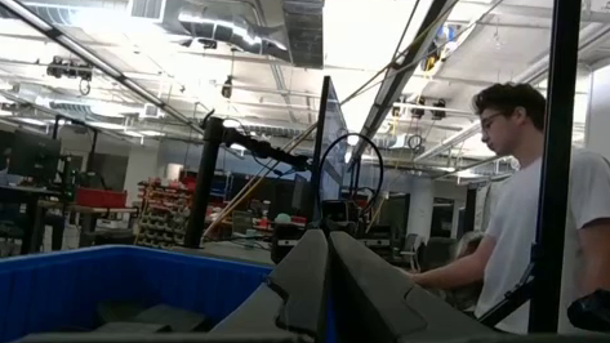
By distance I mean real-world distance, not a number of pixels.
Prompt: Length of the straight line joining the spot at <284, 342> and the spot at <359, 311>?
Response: 4.4 centimetres

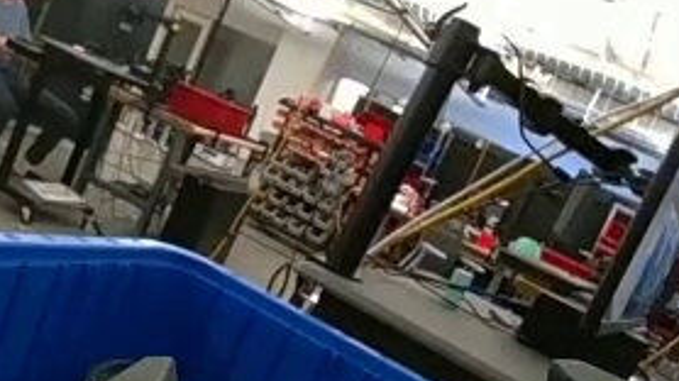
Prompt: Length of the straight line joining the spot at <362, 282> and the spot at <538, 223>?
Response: 262.5 centimetres

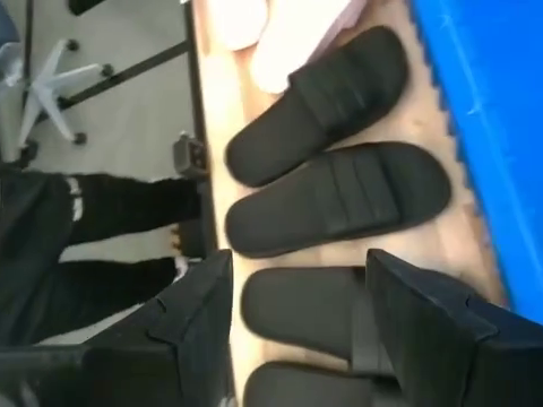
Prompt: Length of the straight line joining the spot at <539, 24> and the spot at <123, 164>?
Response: 166.5 centimetres

